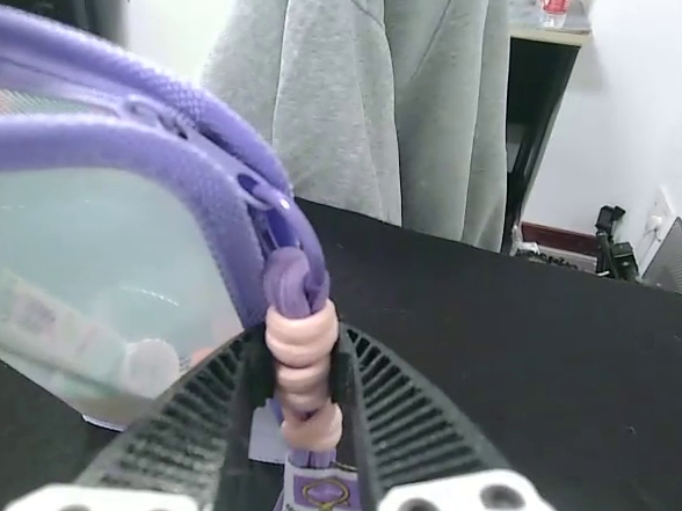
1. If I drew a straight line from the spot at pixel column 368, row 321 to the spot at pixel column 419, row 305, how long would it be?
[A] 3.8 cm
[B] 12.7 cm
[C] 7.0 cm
A
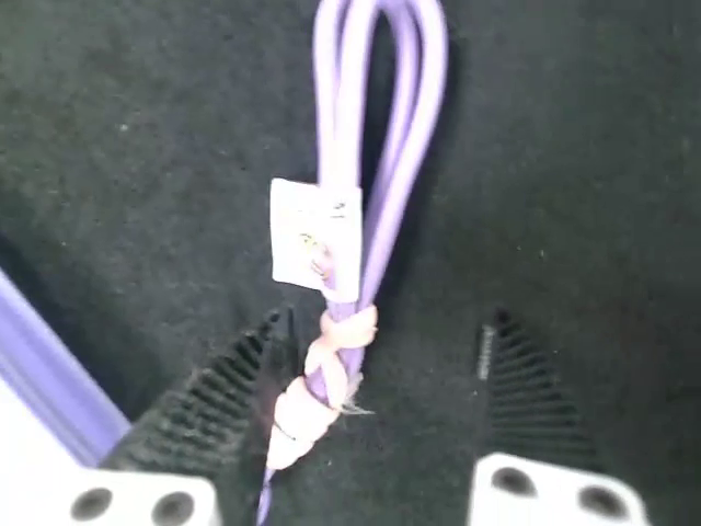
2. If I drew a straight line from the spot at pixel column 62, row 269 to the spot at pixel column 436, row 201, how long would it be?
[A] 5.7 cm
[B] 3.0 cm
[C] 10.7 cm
C
